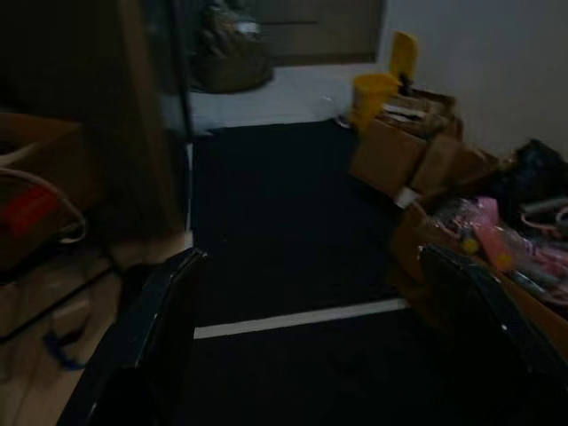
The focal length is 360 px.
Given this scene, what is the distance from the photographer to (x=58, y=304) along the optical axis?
3.306 feet

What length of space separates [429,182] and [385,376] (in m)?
0.63

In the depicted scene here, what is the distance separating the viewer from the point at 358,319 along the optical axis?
0.98m

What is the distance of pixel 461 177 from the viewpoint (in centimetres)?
113.8

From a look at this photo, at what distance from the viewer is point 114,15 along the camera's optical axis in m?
0.83

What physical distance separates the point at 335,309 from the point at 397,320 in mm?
169

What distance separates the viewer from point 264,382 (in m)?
0.85

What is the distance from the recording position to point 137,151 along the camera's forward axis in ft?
3.31

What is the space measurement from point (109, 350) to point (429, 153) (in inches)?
49.04

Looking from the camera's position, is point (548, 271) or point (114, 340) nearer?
point (114, 340)

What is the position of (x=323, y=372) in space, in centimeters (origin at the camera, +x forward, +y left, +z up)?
(87.0, -8.7, -38.7)

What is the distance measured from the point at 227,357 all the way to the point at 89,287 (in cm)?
49.0

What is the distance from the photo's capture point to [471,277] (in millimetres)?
87

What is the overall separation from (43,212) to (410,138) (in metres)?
1.05

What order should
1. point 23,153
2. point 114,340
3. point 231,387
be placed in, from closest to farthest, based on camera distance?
point 114,340, point 23,153, point 231,387

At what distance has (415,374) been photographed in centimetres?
86.5

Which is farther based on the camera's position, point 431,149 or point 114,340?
point 431,149

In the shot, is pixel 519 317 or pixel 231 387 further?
pixel 231 387

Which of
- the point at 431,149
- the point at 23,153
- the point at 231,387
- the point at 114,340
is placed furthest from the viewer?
the point at 431,149

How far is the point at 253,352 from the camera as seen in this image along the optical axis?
0.91m

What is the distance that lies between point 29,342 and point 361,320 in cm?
87.0

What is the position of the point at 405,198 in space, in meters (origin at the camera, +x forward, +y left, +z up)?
(1.249, -0.406, 0.047)

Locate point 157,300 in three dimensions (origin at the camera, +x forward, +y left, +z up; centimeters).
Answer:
(7.8, 2.8, -1.9)
